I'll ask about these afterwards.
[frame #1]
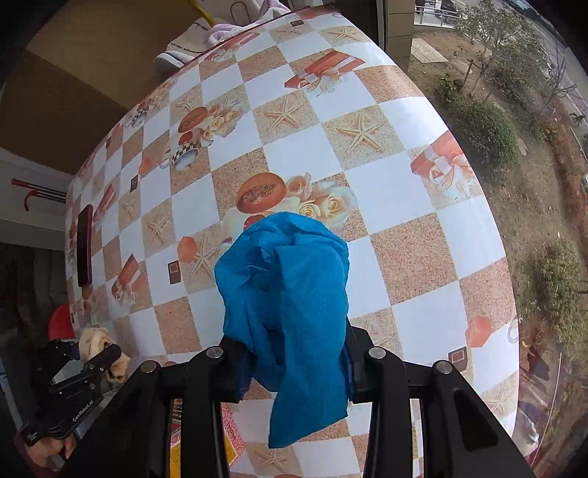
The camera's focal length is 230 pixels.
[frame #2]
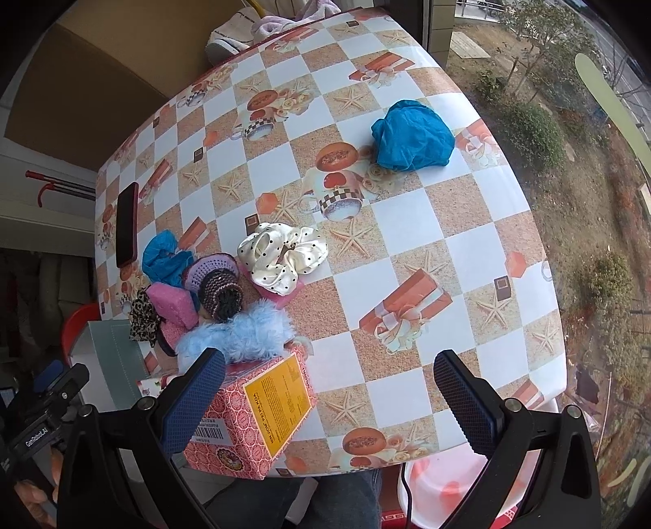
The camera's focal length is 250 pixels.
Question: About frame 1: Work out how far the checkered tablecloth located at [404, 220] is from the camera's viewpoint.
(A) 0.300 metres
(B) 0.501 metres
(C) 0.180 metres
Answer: (C)

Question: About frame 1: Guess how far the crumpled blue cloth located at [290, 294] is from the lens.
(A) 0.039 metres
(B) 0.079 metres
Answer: (B)

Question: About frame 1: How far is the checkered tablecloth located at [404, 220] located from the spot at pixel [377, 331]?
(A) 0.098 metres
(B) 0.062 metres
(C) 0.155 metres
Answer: (A)

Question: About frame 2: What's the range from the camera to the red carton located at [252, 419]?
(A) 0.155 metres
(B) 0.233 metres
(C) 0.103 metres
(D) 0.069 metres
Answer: (A)

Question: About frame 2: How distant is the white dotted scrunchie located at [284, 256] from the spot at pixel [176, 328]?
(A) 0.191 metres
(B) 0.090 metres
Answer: (A)

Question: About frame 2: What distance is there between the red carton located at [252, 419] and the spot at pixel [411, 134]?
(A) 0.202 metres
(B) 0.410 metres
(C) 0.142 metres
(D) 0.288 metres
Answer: (D)

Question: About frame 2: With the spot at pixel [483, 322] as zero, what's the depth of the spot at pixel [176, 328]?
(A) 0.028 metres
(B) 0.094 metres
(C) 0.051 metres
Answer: (C)

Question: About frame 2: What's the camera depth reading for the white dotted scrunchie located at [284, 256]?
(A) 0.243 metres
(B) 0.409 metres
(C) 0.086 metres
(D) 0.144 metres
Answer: (A)

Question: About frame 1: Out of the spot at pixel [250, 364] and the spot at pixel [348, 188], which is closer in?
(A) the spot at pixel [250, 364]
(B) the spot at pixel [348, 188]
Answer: (A)

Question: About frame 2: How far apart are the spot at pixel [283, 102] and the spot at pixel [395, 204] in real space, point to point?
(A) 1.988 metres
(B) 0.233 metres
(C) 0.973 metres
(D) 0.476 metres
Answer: (B)

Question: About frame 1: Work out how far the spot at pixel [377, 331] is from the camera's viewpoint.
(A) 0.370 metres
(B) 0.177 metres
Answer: (B)

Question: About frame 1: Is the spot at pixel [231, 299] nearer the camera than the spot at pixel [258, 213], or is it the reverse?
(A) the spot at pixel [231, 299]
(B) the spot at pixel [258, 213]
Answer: (A)

